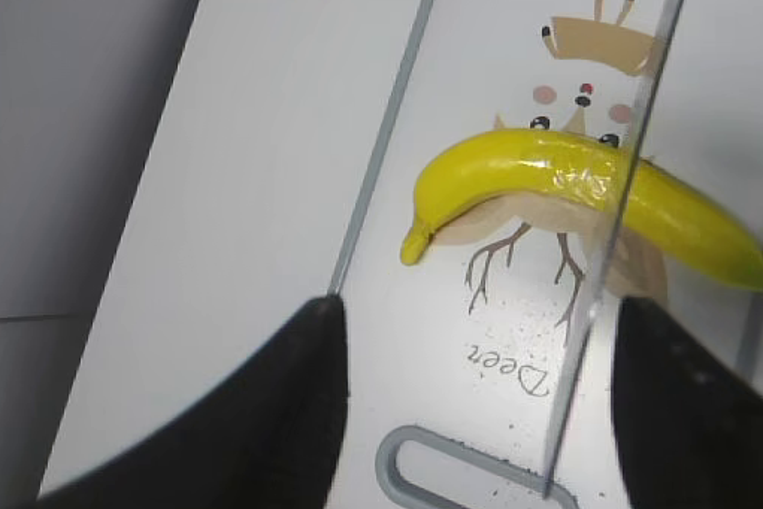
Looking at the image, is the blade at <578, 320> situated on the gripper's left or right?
It's right for the blade at <578, 320>.
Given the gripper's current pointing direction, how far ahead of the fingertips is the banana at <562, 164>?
Roughly 0.23 m.
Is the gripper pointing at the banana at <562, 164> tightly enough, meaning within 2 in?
nope
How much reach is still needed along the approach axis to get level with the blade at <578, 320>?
That'd be 0.22 m.
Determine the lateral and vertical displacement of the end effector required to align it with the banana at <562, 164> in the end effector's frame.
Move 0.04 m to the right and 0.06 m down.
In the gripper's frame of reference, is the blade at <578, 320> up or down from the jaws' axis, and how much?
The up/down offset of the blade at <578, 320> from the tool axis, in gripper coordinates, is 0.14 m down.
